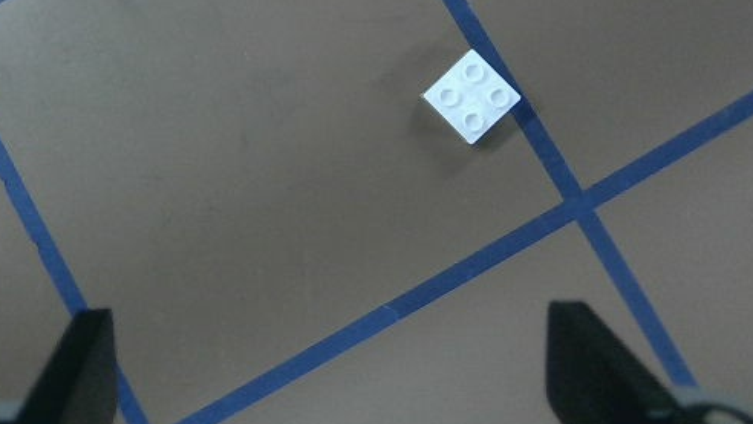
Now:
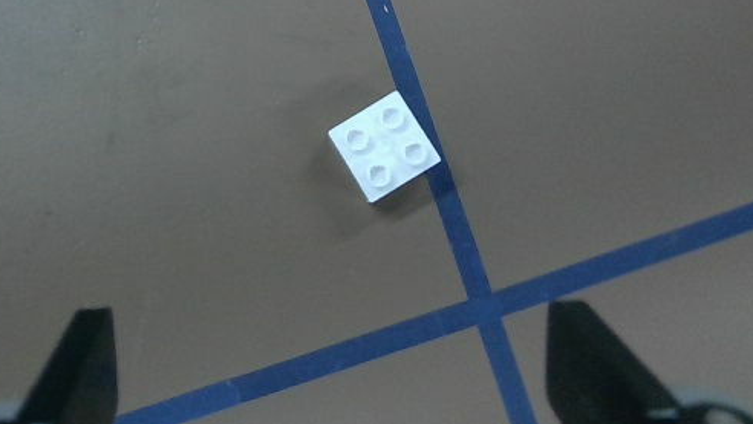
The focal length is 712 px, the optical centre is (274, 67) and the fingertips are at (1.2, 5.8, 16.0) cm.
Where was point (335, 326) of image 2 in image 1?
[461, 245]
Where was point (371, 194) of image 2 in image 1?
[469, 137]
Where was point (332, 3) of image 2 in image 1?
out of view
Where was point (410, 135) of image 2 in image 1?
[492, 83]
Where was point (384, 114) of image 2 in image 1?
[466, 70]
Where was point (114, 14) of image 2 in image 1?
[219, 36]
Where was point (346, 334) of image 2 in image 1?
[472, 249]
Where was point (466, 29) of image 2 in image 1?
out of view
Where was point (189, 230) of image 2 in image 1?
[325, 196]
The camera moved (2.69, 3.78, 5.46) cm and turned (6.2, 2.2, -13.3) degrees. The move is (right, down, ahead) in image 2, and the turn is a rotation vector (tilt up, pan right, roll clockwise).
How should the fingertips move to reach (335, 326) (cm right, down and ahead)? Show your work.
Match in image 1: (461, 245)
Lens distortion: small
Without the rotation = (461, 245) rotated by (-6.2, -2.2, 13.3) degrees = (382, 364)
Parallax in x = 382 - 335 = 47 px
Pixels from centre = 382 - 274 = 108 px
Depth = (focal length * move right - pixels from centre * move ahead) / parallax = (712 * 2.69 - 108 * 5.46) / 47 = (1915.28 - 589.68) / 47 = 1325.6 / 47 = 28.2 cm
Right of the camera = (x - centre x) * depth / focal length = (335 - 274) * 28.2 / 712 = 2.4 cm
Down from the camera = (y - centre y) * depth / focal length = (326 - 67) * 28.2 / 712 = 10.3 cm
Offset = (right, down, depth) - fingertips = (2.4, 10.3, 28.2) - (1.2, 5.8, 16.0) = (1.2, 4.5, 12.2) cm
Between the fingers? no
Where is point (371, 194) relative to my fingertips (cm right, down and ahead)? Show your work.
Match in image 1: (469, 137)
Lens distortion: small
Without the rotation = (469, 137) rotated by (-6.2, -2.2, 13.3) degrees = (413, 255)
Parallax in y = 255 - 194 = 61 px
Pixels from centre = 255 - 67 = 188 px
Depth = (focal length * move down - pixels from centre * move ahead) / parallax = (712 * 3.78 - 188 * 5.46) / 61 = (2691.36 - 1026.48) / 61 = 1664.88 / 61 = 27.3 cm
Right of the camera = (x - centre x) * depth / focal length = (371 - 274) * 27.3 / 712 = 3.7 cm
Down from the camera = (y - centre y) * depth / focal length = (194 - 67) * 27.3 / 712 = 4.9 cm
Offset = (right, down, depth) - fingertips = (3.7, 4.9, 27.3) - (1.2, 5.8, 16.0) = (2.5, -0.9, 11.3) cm
Between the fingers? no
